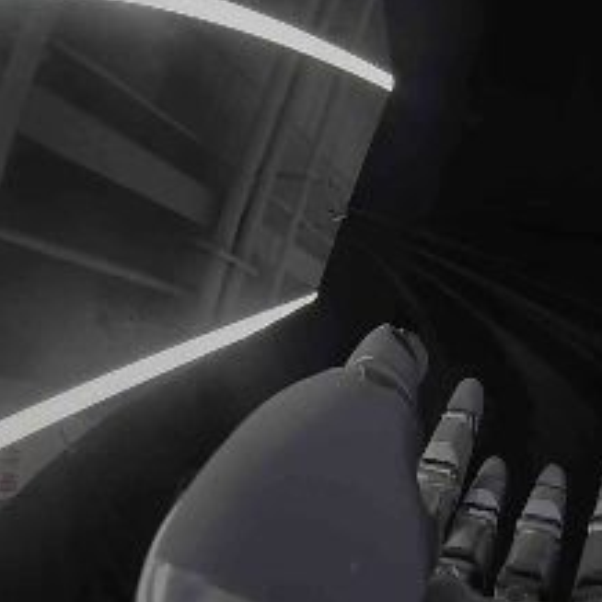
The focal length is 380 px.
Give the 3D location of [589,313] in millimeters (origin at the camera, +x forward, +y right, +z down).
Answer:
(827, 767, 12)

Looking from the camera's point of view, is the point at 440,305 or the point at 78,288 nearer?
the point at 440,305

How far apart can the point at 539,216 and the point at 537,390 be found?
52.3 centimetres

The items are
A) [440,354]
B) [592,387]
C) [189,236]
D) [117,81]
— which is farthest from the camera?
[189,236]

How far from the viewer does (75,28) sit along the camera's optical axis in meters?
1.724

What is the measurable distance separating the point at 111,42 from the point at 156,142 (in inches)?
23.21

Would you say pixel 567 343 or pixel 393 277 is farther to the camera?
pixel 393 277

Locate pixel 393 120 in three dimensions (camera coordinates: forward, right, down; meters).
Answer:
(1.475, 0.365, -0.602)

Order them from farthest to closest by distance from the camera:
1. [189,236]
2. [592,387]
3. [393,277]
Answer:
[189,236], [393,277], [592,387]

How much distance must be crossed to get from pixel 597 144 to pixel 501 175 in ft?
1.102

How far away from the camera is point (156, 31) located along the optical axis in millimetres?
2084

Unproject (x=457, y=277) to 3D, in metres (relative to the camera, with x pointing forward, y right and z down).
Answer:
(1.093, 0.472, -0.063)

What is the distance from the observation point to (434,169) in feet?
4.346

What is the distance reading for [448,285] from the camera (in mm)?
1085

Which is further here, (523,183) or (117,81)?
(117,81)

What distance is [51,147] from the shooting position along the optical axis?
1.695 m

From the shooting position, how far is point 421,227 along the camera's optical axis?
1.338 metres

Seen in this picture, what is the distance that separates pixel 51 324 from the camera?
6.960 feet

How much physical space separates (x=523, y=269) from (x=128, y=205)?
221.1 cm

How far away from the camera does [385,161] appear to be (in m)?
1.499

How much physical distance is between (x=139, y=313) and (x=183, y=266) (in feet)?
1.366

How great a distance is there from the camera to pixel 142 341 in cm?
266.7

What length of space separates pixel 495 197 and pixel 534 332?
0.461 metres
